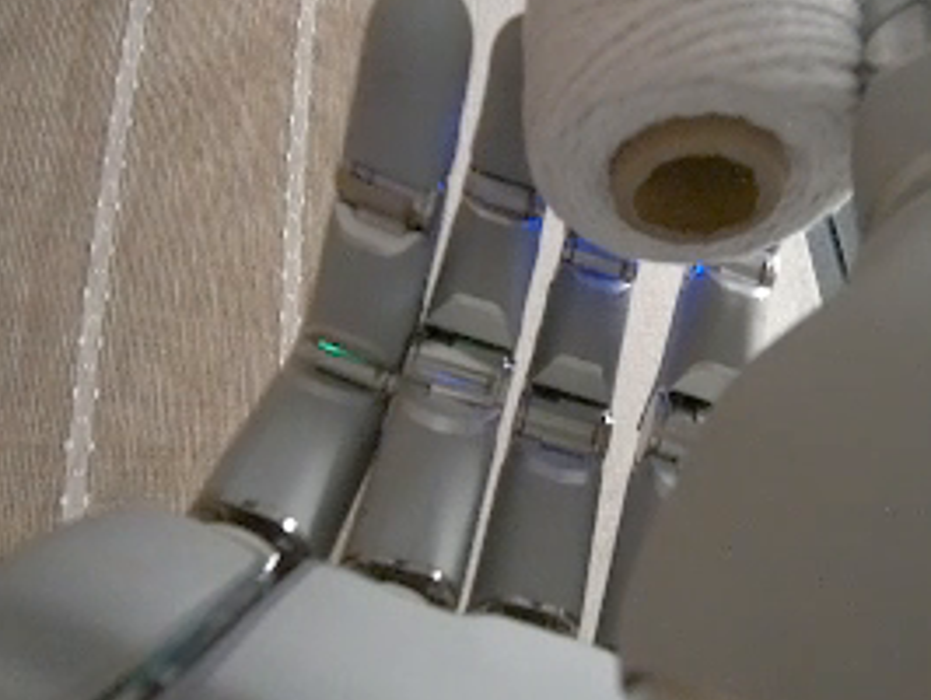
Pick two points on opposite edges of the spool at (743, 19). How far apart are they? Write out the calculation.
Real size ≈ 4.2 cm
Endpoints: (523, 19), (862, 19)
Size in pixels = 862 - 523 = 339 px
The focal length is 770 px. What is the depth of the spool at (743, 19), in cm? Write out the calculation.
Distance = focal length × real size / size in pixels = 770 × 4.2 / 339 = 9.5 cm
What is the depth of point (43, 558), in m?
0.066
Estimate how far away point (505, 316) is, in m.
0.117
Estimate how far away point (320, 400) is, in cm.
10.3
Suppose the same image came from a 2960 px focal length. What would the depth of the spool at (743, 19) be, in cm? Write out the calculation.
Distance = focal length × real size / size in pixels = 2960 × 4.2 / 339 = 36.7 cm
